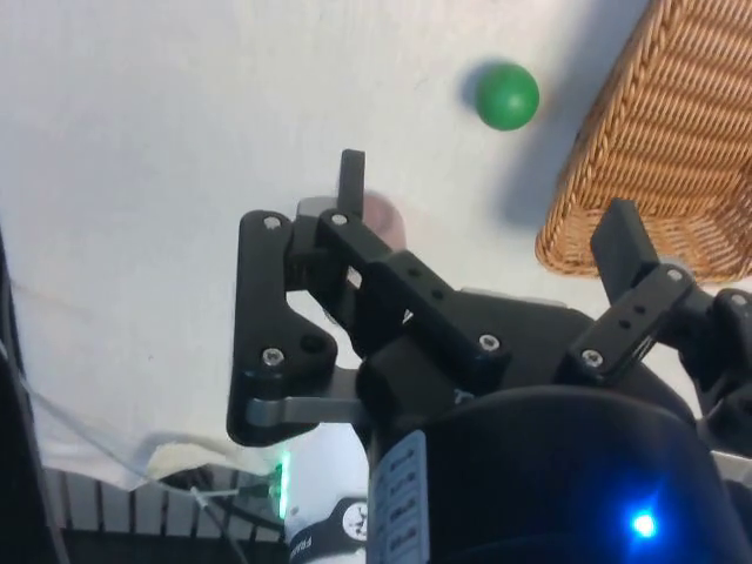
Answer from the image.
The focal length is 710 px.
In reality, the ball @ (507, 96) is 1.6 inches wide.
